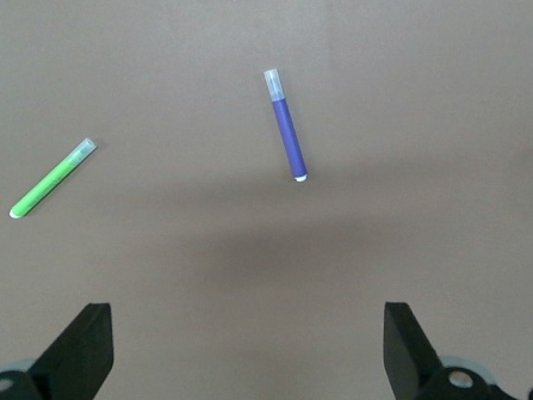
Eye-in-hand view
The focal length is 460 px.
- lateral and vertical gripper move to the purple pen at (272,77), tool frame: 0.3 cm right / 10.0 cm up
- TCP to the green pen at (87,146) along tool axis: 37.3 cm
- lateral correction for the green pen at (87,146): left
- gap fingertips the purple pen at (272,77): 38.0 cm
